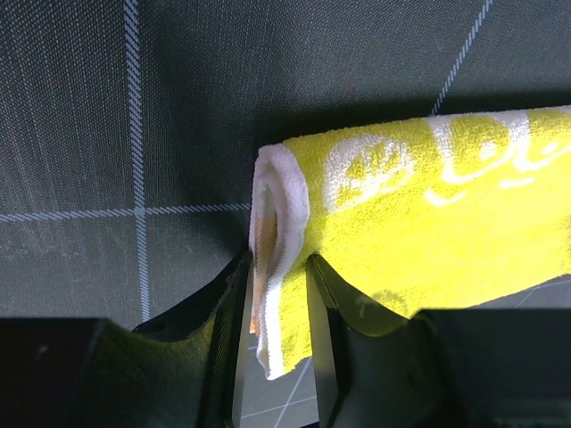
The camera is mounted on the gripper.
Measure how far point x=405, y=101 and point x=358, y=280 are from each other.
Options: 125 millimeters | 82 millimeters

82 millimeters

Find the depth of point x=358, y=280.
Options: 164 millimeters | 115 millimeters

164 millimeters

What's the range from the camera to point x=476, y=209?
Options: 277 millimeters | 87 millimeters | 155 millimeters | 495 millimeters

155 millimeters

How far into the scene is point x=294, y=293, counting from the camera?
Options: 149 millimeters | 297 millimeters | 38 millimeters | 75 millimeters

149 millimeters

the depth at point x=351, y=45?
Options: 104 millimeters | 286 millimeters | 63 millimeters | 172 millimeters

104 millimeters

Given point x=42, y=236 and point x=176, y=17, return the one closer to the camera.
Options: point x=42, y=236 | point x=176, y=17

point x=176, y=17

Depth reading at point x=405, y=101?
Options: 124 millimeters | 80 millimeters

124 millimeters

